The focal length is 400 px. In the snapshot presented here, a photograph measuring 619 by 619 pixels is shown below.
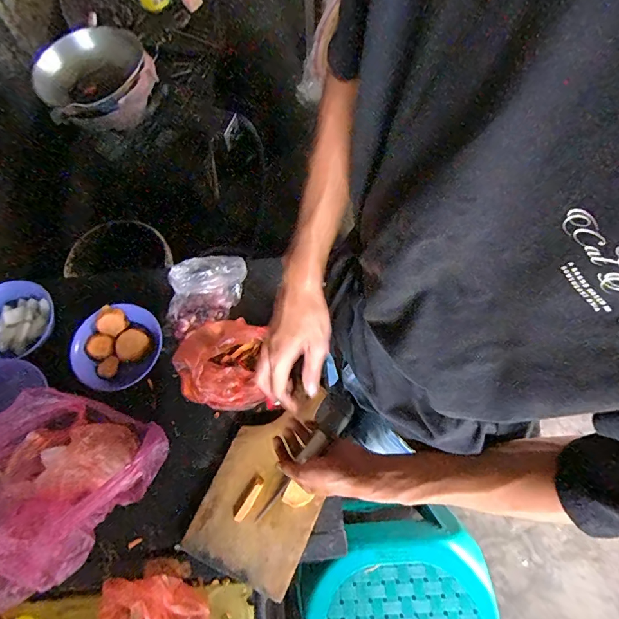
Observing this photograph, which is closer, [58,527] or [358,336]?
[358,336]

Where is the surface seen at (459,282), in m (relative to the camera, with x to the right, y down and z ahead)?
(0.105, -0.019, 0.281)

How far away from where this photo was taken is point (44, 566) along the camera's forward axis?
51.3 centimetres

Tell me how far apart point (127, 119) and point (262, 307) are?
62.8 cm

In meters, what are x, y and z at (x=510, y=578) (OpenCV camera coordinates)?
(0.605, 0.808, 1.204)

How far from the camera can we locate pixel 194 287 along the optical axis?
0.651 metres

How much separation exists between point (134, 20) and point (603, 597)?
2.214 m

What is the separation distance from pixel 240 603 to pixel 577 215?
25.86 inches

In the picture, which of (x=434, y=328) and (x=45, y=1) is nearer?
(x=434, y=328)

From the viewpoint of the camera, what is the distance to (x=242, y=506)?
23.34 inches

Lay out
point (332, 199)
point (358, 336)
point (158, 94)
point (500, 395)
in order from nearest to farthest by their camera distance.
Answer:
point (500, 395), point (332, 199), point (358, 336), point (158, 94)

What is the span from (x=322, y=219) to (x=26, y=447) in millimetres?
490

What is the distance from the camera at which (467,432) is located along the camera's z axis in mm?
384

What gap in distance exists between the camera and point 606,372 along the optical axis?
0.216 metres

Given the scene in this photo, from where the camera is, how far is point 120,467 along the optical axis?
22.43 inches

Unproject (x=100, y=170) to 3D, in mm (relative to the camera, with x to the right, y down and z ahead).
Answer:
(-590, -392, 1127)

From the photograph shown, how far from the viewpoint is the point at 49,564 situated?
514 millimetres

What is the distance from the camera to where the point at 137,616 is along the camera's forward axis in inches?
22.06

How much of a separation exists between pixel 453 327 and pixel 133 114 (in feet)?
3.696

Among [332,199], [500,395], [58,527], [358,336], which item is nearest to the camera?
[500,395]

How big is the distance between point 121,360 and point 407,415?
1.654 ft

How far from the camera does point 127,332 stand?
69.6cm

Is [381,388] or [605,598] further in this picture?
[605,598]
